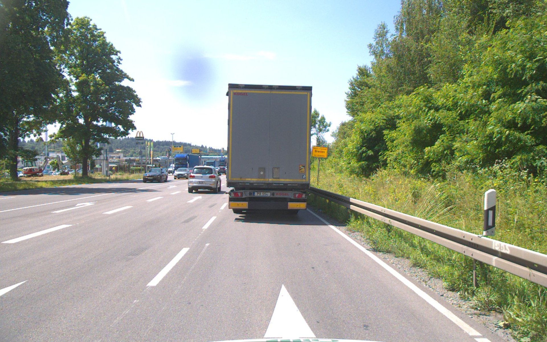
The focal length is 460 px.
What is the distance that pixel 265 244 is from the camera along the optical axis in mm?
9526

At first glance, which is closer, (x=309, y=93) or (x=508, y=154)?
(x=309, y=93)

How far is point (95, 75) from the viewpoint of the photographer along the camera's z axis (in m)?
54.3

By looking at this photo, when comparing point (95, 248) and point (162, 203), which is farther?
point (162, 203)

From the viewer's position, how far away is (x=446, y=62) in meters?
22.2

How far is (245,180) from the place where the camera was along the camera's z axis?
13751 millimetres

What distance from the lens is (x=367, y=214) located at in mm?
11682

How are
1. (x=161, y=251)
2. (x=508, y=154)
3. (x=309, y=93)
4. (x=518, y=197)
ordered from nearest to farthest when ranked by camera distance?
(x=161, y=251)
(x=518, y=197)
(x=309, y=93)
(x=508, y=154)

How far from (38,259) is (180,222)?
18.6 ft

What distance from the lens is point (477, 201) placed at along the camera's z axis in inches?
473

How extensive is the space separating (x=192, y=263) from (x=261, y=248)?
187 centimetres

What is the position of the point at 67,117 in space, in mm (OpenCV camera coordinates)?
(-23257, -5380, 50847)

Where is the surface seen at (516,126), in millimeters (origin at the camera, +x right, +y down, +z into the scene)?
(7488, -1262, 14457)

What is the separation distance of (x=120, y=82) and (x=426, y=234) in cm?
4939

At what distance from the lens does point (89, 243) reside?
9.53 metres

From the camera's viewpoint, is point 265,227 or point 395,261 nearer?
point 395,261

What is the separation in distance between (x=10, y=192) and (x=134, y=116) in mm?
26876

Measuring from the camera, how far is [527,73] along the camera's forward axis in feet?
43.3

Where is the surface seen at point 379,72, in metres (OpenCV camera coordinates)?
(8.18, -7.41, 37.26)

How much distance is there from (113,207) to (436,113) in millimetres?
13432

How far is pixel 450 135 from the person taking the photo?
18366mm

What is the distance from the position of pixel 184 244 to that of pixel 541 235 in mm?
7099

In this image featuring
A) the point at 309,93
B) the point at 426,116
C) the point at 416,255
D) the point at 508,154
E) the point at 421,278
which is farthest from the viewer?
the point at 426,116
